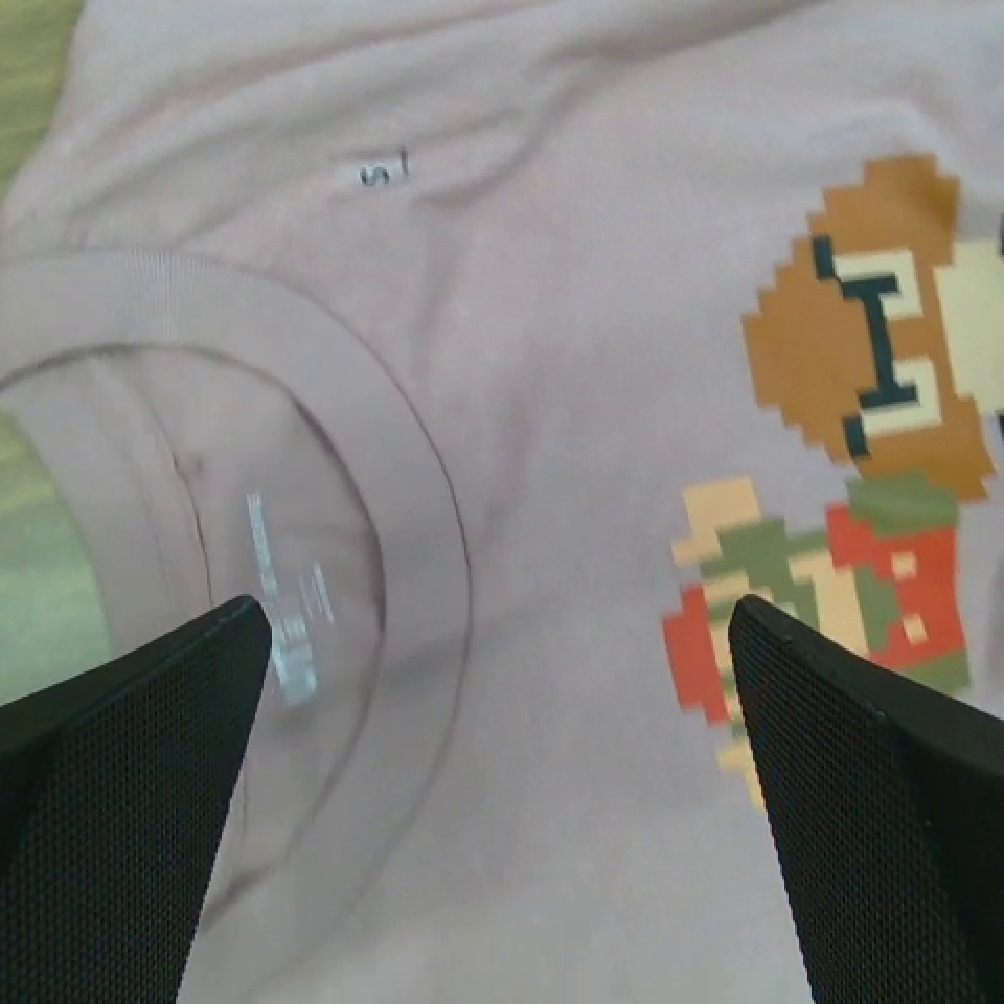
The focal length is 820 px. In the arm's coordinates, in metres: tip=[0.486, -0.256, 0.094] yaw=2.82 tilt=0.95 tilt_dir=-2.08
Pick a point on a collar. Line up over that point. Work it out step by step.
Collar: pixel (358, 419)
Going straight down, the gripper lands at: (440, 595)
Offset right in the picture: about -0.022 m
Offset up in the picture: about 0.046 m
Picture right, in the arm's axes = (cos(yaw), sin(yaw)) = (cos(2.82), sin(2.82)) = (-0.949, 0.316)
Picture up, in the arm's axes = (-sin(yaw), cos(yaw)) = (-0.316, -0.949)
Move = offset right * picture right + offset up * picture up = -0.022 * (-0.949, 0.316) + 0.046 * (-0.316, -0.949) = (0.006, -0.051) m
New position = tip + move = (0.486, -0.256) + (0.006, -0.051) = (0.492, -0.307) m
Distance to move = sqrt(0.006^2 + (-0.051)^2) = 0.051 m
Lined up to begin with (within 0.02 m)? 0.051 >= 0.02, so no
